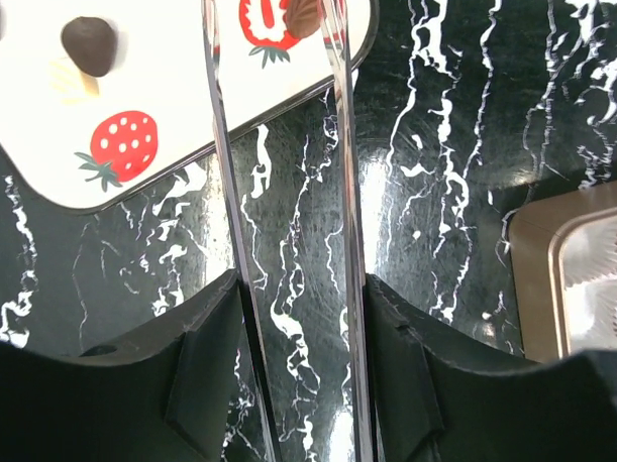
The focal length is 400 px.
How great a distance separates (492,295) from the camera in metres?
0.307

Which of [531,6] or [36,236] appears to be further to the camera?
[36,236]

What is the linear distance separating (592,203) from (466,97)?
10.7 cm

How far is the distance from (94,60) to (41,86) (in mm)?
46

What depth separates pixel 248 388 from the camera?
1.069ft

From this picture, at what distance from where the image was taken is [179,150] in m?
0.264

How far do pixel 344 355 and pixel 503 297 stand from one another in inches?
5.26

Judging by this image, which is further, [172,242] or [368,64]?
[172,242]

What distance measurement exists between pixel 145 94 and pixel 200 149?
5.3 centimetres

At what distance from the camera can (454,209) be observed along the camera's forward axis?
0.949 ft

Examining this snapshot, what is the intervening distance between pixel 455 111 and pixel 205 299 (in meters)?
0.232

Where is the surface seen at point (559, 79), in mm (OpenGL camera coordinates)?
(173, 104, -267)

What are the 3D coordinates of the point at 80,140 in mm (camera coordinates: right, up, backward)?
(-157, 62, -268)

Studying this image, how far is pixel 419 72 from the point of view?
0.869 ft

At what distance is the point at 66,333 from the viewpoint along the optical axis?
0.310 m

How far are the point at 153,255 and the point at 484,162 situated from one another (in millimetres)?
252

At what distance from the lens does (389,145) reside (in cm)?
27.7

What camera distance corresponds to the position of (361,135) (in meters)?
0.275

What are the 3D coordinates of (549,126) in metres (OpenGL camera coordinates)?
(0.170, 0.074, -0.275)

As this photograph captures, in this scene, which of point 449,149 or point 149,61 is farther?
point 449,149

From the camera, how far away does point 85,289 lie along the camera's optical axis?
0.301m
